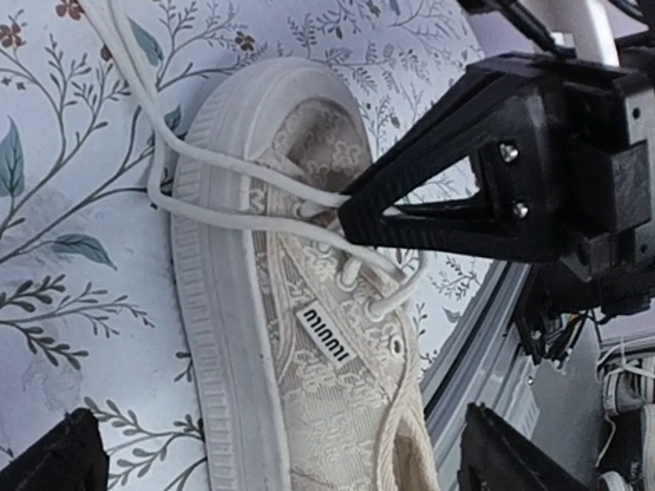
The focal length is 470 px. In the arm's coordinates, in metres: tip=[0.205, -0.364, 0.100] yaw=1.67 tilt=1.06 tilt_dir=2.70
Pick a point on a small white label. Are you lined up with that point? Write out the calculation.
Small white label: at (317, 322)
Where the gripper would land if lowered vertically: (114, 410)
Offset right in the picture: about 0.049 m
Offset up in the picture: about 0.034 m
Picture right, in the arm's axes = (cos(yaw), sin(yaw)) = (cos(1.67), sin(1.67)) = (-0.099, 0.995)
Picture up, in the arm's axes = (-sin(yaw), cos(yaw)) = (-0.995, -0.099)
Move = offset right * picture right + offset up * picture up = 0.049 * (-0.099, 0.995) + 0.034 * (-0.995, -0.099) = (-0.039, 0.045) m
Target = tip + move = (0.205, -0.364) + (-0.039, 0.045) = (0.166, -0.319) m
Length of the move = sqrt((-0.039)^2 + 0.045^2) = 0.060 m
Lined up (within 0.02 m)? 0.060 >= 0.02, so no
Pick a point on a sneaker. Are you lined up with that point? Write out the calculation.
Sneaker: at (317, 440)
Where the gripper would land if lowered vertically: (114, 410)
Offset right in the picture: about 0.051 m
Offset up in the picture: about -0.008 m
Picture right, in the arm's axes = (cos(yaw), sin(yaw)) = (cos(1.67), sin(1.67)) = (-0.099, 0.995)
Picture up, in the arm's axes = (-sin(yaw), cos(yaw)) = (-0.995, -0.099)
Move = offset right * picture right + offset up * picture up = 0.051 * (-0.099, 0.995) + (-0.008) * (-0.995, -0.099) = (0.003, 0.052) m
Target = tip + move = (0.205, -0.364) + (0.003, 0.052) = (0.208, -0.312) m
Length of the move = sqrt(0.003^2 + 0.052^2) = 0.052 m
Lined up (within 0.02 m)? 0.052 >= 0.02, so no
